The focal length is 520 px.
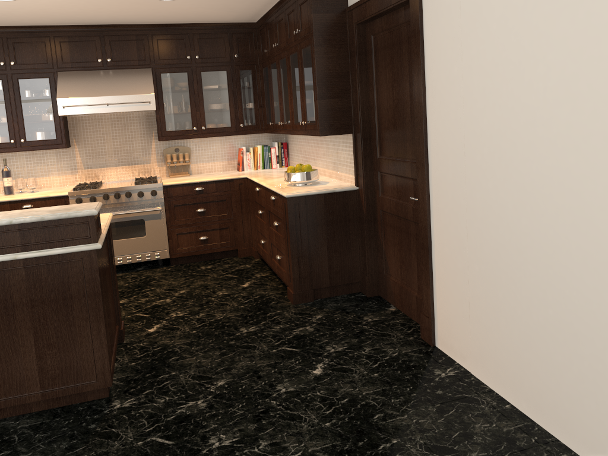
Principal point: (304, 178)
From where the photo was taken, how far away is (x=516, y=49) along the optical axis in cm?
236

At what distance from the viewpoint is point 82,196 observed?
206 inches

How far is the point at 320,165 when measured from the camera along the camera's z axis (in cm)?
522

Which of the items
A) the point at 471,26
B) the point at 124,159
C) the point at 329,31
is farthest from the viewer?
the point at 124,159

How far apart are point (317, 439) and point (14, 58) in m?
4.76

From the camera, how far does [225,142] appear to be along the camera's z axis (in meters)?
6.26

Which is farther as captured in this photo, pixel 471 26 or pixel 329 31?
pixel 329 31

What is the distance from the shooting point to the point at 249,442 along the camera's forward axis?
2.48m

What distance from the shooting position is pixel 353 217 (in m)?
4.34

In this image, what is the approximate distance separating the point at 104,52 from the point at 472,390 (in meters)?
4.72

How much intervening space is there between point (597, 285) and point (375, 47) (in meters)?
2.46

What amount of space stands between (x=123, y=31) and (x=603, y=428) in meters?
5.30

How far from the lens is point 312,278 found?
4286mm

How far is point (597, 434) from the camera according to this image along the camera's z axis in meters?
2.12

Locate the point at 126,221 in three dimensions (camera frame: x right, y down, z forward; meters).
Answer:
(-1.84, 0.45, 5.44)

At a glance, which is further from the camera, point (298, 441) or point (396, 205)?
point (396, 205)

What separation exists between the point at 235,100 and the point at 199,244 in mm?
1669

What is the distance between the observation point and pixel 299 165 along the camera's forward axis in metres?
4.58

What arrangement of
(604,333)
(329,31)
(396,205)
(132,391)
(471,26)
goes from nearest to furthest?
(604,333) < (471,26) < (132,391) < (396,205) < (329,31)

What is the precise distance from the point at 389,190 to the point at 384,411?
1.72m

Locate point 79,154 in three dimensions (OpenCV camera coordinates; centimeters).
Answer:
(-249, -26, 580)

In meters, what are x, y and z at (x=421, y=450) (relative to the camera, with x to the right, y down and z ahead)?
(0.52, 1.21, 2.33)

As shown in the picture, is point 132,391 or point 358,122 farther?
point 358,122
